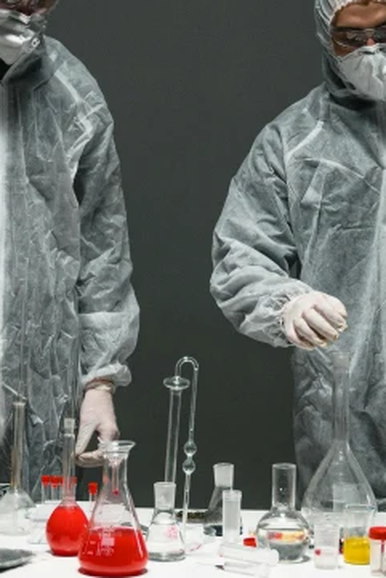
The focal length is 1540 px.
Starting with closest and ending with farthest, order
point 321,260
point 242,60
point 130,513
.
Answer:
point 130,513
point 321,260
point 242,60

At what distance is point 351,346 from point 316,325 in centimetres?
31

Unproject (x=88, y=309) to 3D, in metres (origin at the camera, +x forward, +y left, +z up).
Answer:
(3.19, 0.21, -0.04)

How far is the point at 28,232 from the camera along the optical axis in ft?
10.1

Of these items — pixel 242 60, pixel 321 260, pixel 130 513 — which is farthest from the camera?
pixel 242 60

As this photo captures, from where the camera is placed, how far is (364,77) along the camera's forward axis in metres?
2.98

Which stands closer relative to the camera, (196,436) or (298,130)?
(298,130)

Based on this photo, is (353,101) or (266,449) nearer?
(353,101)

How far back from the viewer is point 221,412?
501 centimetres

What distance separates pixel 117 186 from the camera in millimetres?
3252

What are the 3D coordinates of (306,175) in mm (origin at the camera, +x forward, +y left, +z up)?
(3024, -224, 223)

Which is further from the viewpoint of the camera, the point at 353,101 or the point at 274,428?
the point at 274,428

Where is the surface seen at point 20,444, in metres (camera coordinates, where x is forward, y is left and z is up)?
(2.72, 0.30, -0.27)

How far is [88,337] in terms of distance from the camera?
3169mm

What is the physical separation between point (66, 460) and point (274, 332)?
1.44 ft

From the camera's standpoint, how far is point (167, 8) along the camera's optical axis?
193 inches

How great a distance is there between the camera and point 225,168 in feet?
16.3

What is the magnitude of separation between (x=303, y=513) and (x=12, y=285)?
0.82 meters

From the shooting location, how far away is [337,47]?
301 cm

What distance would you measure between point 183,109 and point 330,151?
1948mm

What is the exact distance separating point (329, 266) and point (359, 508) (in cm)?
61

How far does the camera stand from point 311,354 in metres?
2.98

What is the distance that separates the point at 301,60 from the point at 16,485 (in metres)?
2.54
